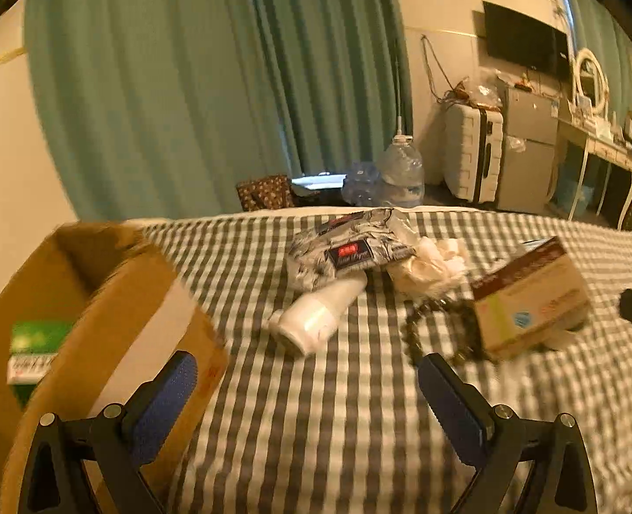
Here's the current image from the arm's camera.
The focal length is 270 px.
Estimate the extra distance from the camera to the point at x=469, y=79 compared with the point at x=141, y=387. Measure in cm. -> 107.8
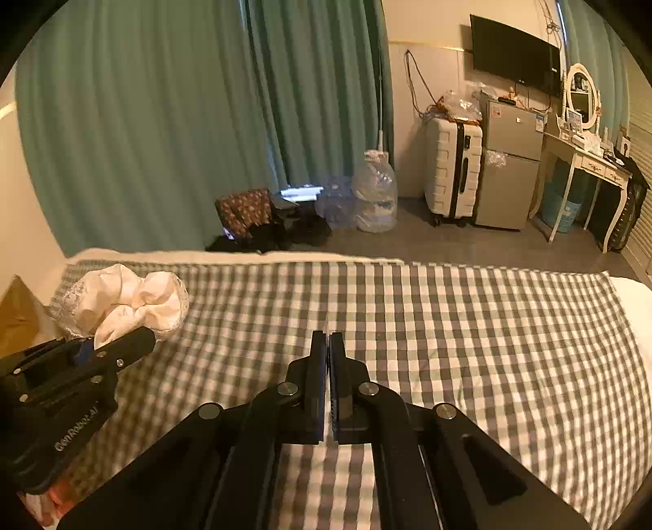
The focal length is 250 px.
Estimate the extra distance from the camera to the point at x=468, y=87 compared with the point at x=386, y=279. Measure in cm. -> 78.7
